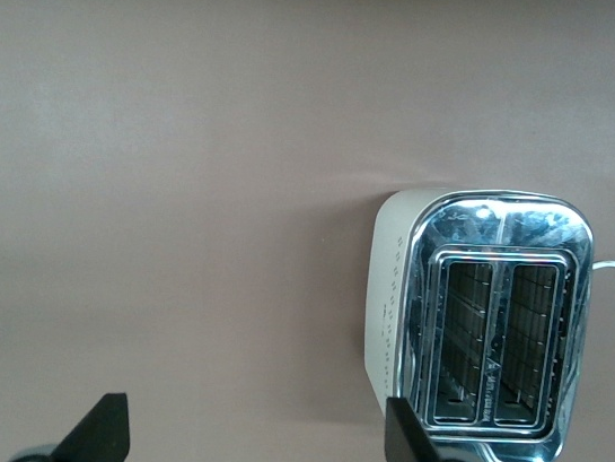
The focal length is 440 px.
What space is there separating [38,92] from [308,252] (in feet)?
1.204

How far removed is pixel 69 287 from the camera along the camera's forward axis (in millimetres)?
523

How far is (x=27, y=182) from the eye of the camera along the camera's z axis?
1.666 feet

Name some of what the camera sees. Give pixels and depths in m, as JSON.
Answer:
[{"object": "toaster", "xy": [490, 325], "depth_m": 0.363}]

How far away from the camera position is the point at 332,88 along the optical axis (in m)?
0.511

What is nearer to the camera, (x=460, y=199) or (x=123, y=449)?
(x=123, y=449)

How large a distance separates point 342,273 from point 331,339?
0.277 feet

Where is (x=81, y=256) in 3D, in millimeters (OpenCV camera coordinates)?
(-276, 32, 520)

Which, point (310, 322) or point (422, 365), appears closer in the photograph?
point (422, 365)

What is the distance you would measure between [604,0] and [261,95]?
0.401m

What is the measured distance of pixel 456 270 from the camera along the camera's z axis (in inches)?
15.14

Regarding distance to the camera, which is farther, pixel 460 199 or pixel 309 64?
pixel 309 64

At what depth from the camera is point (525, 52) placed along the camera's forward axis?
515 mm

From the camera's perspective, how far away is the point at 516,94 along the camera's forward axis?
0.520m

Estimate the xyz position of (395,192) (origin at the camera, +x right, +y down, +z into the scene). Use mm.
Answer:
(104, -45, 527)

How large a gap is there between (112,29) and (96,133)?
11.8 cm

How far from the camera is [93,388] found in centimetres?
53.9

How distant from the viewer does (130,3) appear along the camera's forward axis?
0.492 m
